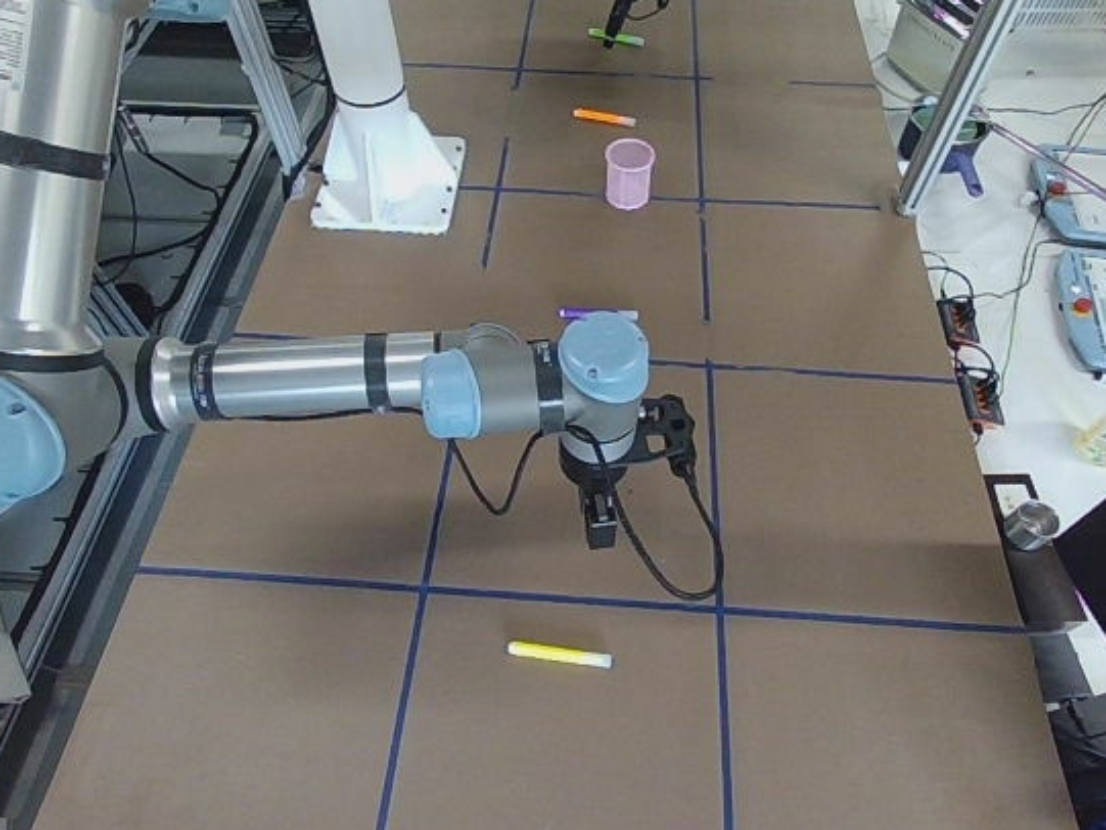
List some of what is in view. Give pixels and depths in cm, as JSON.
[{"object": "orange highlighter pen", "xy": [581, 113], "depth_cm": 161.2}, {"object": "yellow highlighter pen", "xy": [528, 651], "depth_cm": 97.0}, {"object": "silver toaster", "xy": [933, 19], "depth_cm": 177.0}, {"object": "blue pot with lid", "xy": [974, 129], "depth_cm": 163.4}, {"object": "clear bottle yellow liquid", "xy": [1104, 440], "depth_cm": 121.0}, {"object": "aluminium frame post", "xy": [990, 31], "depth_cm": 113.0}]
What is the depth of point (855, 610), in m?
1.009
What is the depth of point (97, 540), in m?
1.896
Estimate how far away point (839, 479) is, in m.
1.125
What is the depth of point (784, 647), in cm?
98.3
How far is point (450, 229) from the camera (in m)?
1.413
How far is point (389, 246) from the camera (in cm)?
139.6
